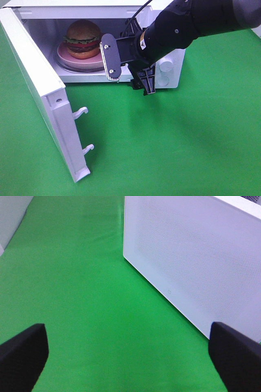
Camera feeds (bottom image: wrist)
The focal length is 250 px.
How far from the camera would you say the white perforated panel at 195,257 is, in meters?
0.338 m

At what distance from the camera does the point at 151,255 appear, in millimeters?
434 mm

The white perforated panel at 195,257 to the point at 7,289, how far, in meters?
0.337 m

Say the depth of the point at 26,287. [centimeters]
46.2 cm

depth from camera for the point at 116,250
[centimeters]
55.1 cm

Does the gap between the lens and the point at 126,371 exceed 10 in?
yes

